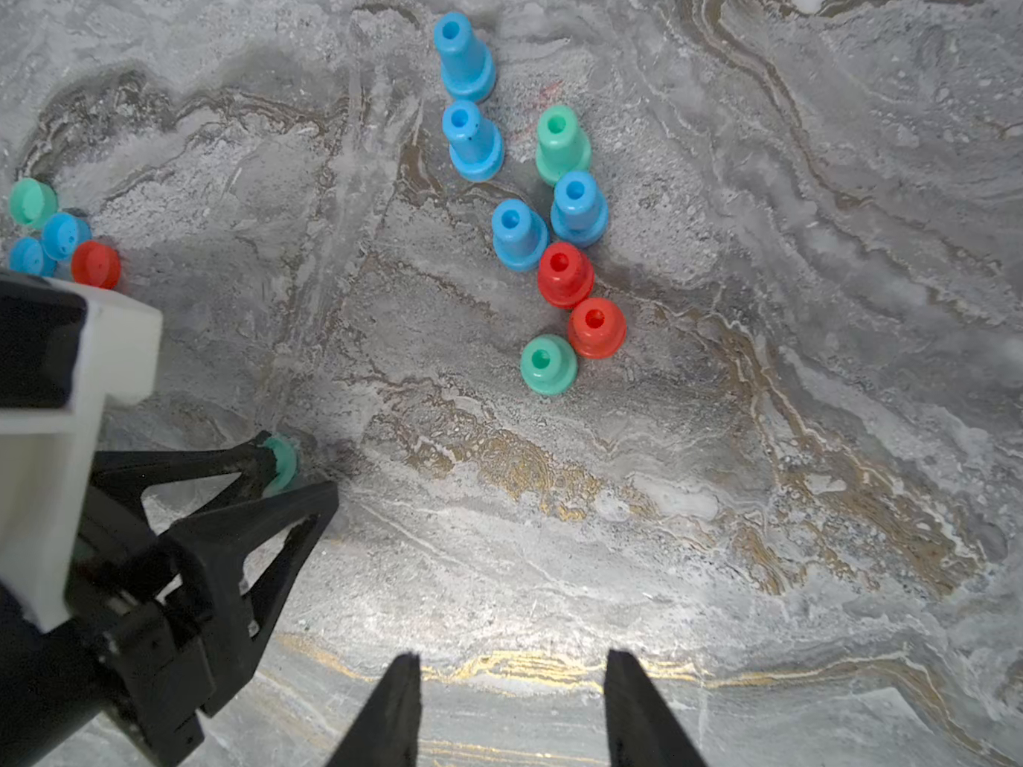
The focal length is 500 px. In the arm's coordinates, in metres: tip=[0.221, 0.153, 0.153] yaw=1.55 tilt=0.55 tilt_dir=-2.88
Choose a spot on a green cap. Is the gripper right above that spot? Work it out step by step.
Green cap: pixel (566, 152)
Going straight down, the gripper lands at: (574, 534)
Offset right in the picture ≈ -0.001 m
Offset up in the picture ≈ 0.157 m
Picture right, in the arm's axes = (cos(yaw), sin(yaw)) = (cos(1.55), sin(1.55)) = (0.021, 1.000)
Picture up, in the arm's axes = (-sin(yaw), cos(yaw)) = (-1.000, 0.021)
Move = offset right × picture right + offset up × picture up = -0.001 × (0.021, 1.000) + 0.157 × (-1.000, 0.021) = (-0.157, 0.002) m
New position = tip + move = (0.221, 0.153) + (-0.157, 0.002) = (0.064, 0.155) m
Distance to move = √((-0.157)² + 0.002²) = 0.157 m
Lined up (within 0.02 m)? 0.157 ≥ 0.02, so no
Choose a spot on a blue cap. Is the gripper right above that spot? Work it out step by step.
Blue cap: pixel (521, 233)
Going straight down, the gripper lands at: (574, 534)
Offset right in the picture ≈ -0.020 m
Offset up in the picture ≈ 0.124 m
Picture right, in the arm's axes = (cos(yaw), sin(yaw)) = (cos(1.55), sin(1.55)) = (0.021, 1.000)
Picture up, in the arm's axes = (-sin(yaw), cos(yaw)) = (-1.000, 0.021)
Move = offset right × picture right + offset up × picture up = -0.020 × (0.021, 1.000) + 0.124 × (-1.000, 0.021) = (-0.124, -0.017) m
New position = tip + move = (0.221, 0.153) + (-0.124, -0.017) = (0.097, 0.136) m
Distance to move = √((-0.124)² + (-0.017)²) = 0.125 m
Lined up (within 0.02 m)? 0.125 ≥ 0.02, so no
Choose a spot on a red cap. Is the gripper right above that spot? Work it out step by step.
Red cap: pixel (596, 320)
Going straight down, the gripper lands at: (574, 534)
Offset right in the picture ≈ 0.011 m
Offset up in the picture ≈ 0.089 m
Picture right, in the arm's axes = (cos(yaw), sin(yaw)) = (cos(1.55), sin(1.55)) = (0.021, 1.000)
Picture up, in the arm's axes = (-sin(yaw), cos(yaw)) = (-1.000, 0.021)
Move = offset right × picture right + offset up × picture up = 0.011 × (0.021, 1.000) + 0.089 × (-1.000, 0.021) = (-0.089, 0.013) m
New position = tip + move = (0.221, 0.153) + (-0.089, 0.013) = (0.132, 0.166) m
Distance to move = √((-0.089)² + 0.013²) = 0.090 m
Lined up (within 0.02 m)? 0.090 ≥ 0.02, so no
